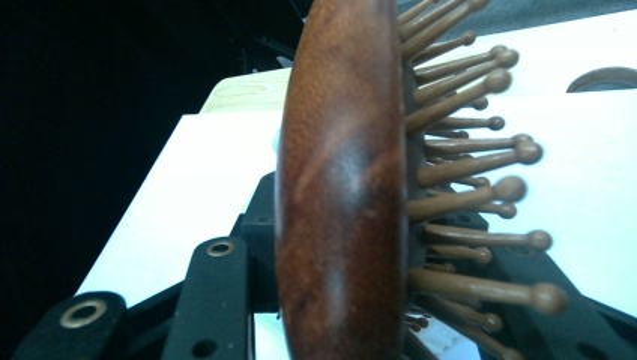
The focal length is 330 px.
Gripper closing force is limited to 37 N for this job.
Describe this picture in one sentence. A brown hairbrush with ball-tipped bristles is seen edge-on, close to the camera, between black gripper parts and above a bright white surface.
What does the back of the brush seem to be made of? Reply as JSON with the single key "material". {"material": "wood"}
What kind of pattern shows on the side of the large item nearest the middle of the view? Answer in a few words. A glossy wood grain
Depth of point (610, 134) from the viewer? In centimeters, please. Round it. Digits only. 21
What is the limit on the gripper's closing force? The closing force is limited to 37 N.
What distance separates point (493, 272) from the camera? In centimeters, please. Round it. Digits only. 7
